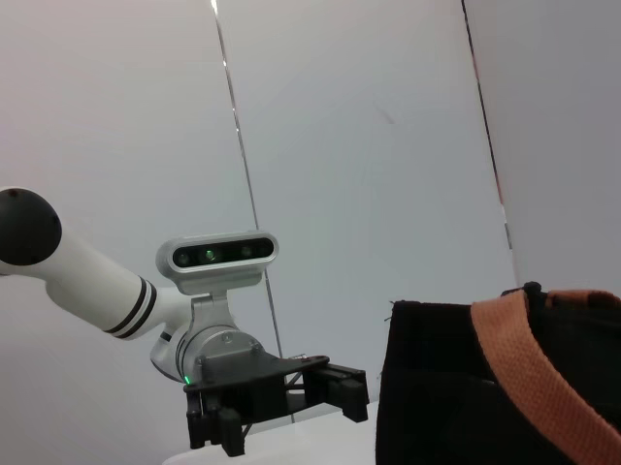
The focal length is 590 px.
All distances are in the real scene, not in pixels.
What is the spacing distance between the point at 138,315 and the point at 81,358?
344 millimetres

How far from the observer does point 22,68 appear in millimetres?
841

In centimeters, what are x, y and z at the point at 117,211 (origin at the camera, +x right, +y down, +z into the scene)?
(-29.3, -3.3, 87.0)

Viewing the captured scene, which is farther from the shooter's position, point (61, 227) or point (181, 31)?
point (181, 31)

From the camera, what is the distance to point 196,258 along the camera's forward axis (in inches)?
18.82

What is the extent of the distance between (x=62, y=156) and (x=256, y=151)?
279 mm

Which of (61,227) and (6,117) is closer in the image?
(61,227)

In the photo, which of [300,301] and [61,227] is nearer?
[61,227]

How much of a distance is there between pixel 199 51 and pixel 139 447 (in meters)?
0.597

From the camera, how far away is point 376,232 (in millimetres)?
959

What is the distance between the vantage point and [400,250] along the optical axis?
3.175 ft

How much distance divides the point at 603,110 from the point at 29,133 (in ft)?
2.572

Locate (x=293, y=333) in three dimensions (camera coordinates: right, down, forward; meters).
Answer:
(-0.037, 0.159, 0.932)

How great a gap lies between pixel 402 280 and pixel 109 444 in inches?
20.09

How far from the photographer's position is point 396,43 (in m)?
0.955

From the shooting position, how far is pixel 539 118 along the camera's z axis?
35.05 inches

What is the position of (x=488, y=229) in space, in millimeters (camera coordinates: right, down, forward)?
(290, -8, 998)

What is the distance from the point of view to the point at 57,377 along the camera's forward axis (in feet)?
2.780

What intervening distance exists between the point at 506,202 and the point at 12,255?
777 mm

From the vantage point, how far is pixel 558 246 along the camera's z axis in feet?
3.028

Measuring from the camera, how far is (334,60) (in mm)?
936
